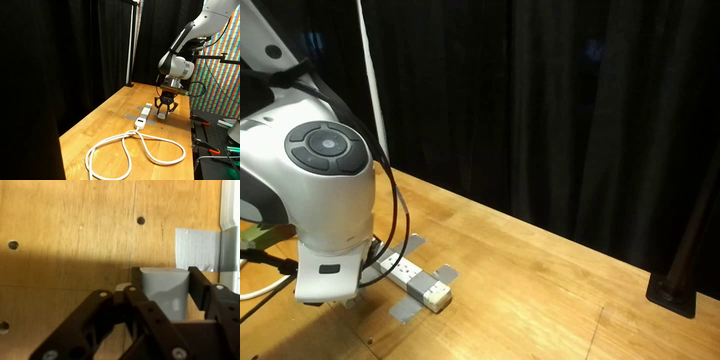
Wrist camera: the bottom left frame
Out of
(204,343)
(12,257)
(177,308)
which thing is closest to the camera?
(204,343)

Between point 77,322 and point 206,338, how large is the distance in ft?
0.20

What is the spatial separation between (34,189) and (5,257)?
7.3cm

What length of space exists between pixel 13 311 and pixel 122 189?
165mm

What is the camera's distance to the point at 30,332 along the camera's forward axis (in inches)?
7.40

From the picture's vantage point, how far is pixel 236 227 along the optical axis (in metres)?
0.18

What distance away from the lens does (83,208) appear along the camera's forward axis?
0.638ft

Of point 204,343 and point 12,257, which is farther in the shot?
point 12,257

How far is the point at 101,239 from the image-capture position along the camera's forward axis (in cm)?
19.5

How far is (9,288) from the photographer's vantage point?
0.19m

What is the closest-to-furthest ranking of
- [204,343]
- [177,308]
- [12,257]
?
[204,343] < [177,308] < [12,257]

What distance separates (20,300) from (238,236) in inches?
8.96

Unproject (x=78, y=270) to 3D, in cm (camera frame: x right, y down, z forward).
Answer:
(-4.2, 0.0, 19.3)

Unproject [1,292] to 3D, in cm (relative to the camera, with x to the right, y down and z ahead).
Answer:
(-11.3, 2.1, 18.7)

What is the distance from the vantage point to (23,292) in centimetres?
18.8

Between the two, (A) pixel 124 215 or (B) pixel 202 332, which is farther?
(A) pixel 124 215

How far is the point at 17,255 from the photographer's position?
188 millimetres

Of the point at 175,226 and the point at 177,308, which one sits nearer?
the point at 177,308

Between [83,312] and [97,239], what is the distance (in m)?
0.11

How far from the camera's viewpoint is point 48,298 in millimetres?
190

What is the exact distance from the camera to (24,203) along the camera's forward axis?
0.19 meters

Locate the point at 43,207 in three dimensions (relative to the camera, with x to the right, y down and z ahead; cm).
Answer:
(-7.6, -6.2, 19.1)

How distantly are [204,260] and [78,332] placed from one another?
6.67 inches
